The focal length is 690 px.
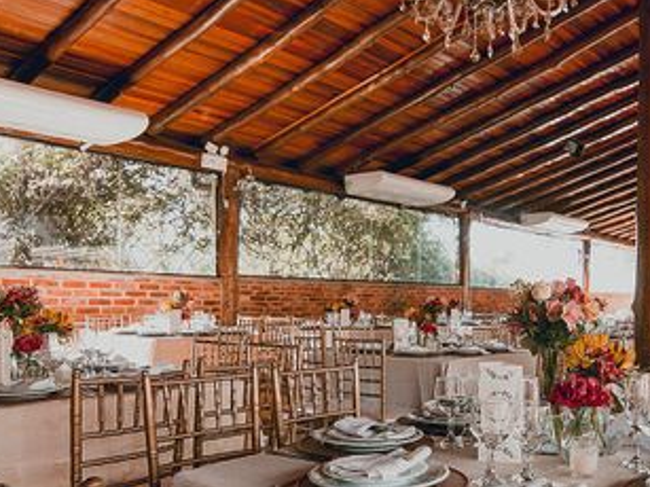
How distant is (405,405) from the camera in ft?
15.8

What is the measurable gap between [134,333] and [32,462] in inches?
138

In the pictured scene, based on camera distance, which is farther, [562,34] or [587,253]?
[587,253]

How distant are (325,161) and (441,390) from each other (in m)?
6.98

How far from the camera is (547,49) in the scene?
25.0ft

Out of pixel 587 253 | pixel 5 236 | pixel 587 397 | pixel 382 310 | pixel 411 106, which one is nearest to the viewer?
pixel 587 397

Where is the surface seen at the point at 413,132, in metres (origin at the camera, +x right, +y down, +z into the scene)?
(1.16, -1.37, 8.88)

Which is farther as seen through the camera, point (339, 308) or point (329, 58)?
point (339, 308)

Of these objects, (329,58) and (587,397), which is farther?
(329,58)

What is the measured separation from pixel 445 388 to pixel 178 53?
17.4 ft

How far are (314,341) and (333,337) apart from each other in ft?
0.84

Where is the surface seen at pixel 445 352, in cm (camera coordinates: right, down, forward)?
(90, 81, 500)

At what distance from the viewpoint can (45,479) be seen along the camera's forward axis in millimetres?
2883

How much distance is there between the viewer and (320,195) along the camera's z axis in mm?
9252

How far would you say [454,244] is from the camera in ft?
37.3

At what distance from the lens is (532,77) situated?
7.68 m

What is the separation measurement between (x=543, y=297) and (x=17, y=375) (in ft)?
8.43

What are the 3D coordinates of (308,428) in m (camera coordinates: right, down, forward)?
(-0.07, 0.85, 3.15)

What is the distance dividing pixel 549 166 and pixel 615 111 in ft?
5.91

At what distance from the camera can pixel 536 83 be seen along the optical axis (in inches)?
334

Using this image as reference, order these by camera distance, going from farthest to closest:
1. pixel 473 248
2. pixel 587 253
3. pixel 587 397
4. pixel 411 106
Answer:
pixel 587 253
pixel 473 248
pixel 411 106
pixel 587 397

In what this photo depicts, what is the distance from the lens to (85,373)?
3.41m

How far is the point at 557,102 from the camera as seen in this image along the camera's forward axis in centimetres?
898
